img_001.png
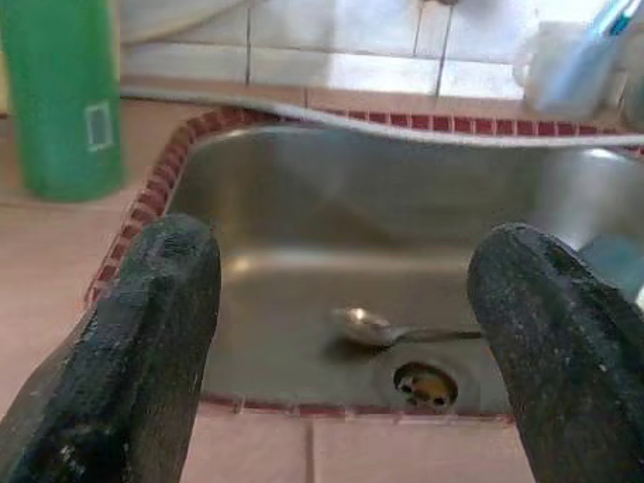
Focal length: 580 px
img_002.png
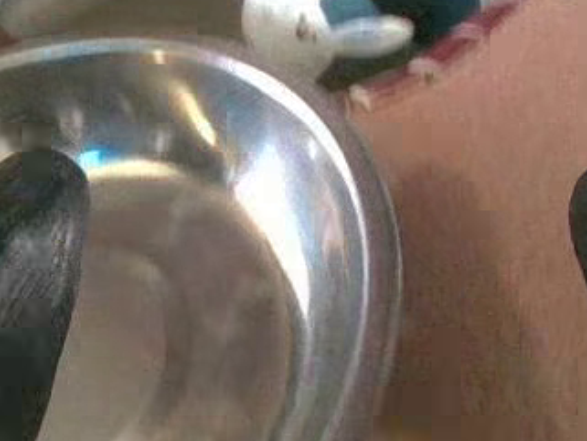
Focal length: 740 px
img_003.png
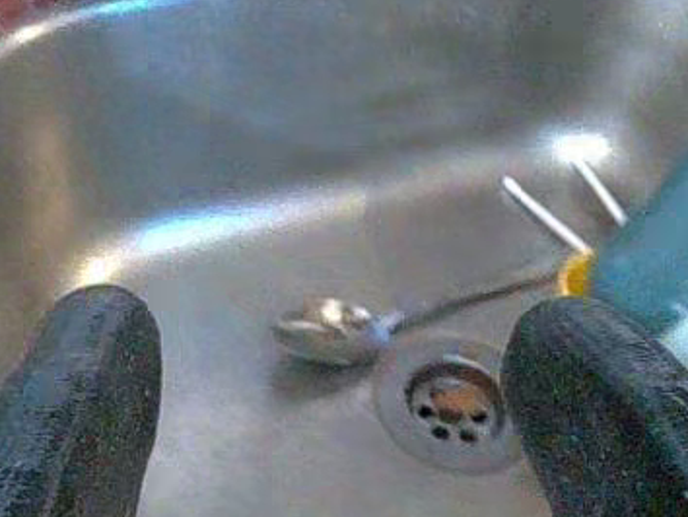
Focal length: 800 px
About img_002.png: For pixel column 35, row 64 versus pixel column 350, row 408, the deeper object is pixel column 35, row 64.
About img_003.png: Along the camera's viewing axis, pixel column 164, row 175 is 394 millimeters out.
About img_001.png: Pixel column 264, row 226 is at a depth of 519 millimeters.
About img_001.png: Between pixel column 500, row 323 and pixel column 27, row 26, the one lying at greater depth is pixel column 27, row 26.
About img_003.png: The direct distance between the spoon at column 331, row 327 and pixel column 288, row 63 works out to 134 millimeters.
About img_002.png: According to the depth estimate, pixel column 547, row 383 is 136 millimeters from the camera.
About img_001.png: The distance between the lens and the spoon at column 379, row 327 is 498 millimeters.
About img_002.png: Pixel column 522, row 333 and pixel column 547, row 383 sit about 11 millimeters from each other.
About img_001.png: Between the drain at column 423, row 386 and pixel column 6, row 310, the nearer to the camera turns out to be pixel column 6, row 310.
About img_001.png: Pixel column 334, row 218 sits 536 millimeters from the camera.
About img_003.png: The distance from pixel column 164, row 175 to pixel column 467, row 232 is 180 millimeters.
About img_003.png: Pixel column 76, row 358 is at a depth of 80 millimeters.
